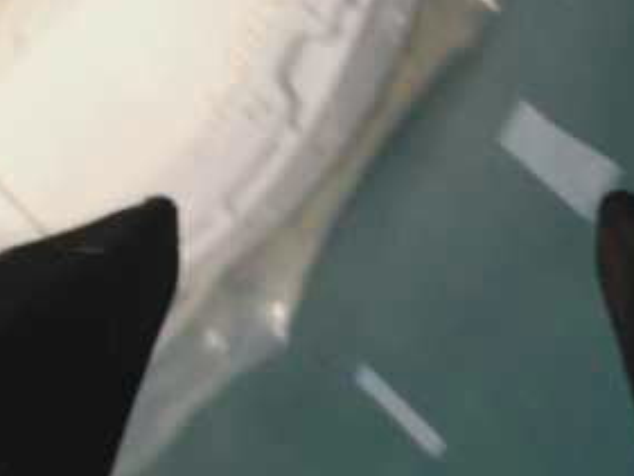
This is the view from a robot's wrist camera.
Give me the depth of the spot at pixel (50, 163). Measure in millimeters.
253 mm
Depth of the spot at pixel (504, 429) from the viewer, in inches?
8.3 in
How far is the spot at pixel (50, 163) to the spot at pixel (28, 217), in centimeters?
1.1 cm
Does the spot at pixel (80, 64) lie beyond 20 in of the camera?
no
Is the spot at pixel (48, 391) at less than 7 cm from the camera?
no
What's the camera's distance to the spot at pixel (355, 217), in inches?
8.8 in
